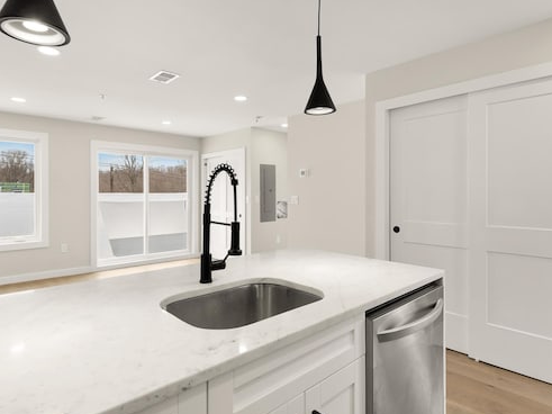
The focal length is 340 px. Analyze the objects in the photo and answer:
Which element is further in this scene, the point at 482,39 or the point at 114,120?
the point at 114,120

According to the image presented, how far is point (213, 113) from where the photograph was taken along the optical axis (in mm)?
4806

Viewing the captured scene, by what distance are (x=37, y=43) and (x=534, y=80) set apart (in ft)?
9.42

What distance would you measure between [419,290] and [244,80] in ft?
9.02

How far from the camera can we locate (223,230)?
21.4 feet

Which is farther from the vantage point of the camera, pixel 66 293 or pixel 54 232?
pixel 54 232

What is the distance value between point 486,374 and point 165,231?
17.6ft

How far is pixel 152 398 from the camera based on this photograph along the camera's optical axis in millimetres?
650

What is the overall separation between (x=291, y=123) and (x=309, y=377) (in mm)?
4383

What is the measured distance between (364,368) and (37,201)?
5.41m

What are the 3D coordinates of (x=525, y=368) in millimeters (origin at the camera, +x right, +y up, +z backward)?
(1744, -1129, -2453)

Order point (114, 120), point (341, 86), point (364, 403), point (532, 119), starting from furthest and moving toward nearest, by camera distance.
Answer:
point (114, 120) → point (341, 86) → point (532, 119) → point (364, 403)

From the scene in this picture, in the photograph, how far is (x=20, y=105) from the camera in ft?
14.0

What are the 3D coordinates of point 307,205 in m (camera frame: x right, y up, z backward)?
(0.44, 0.03, -4.89)

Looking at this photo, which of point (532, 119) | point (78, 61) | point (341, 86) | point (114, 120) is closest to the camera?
point (532, 119)

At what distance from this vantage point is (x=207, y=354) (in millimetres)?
792

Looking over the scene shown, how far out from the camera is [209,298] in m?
1.38

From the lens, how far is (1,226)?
4.76 metres

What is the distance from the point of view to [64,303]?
1150mm

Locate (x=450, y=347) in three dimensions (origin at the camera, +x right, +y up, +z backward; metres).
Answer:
(1.42, -1.14, -2.85)

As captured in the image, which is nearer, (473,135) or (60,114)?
(473,135)

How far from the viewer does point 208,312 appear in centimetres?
138

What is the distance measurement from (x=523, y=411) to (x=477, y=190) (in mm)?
1451
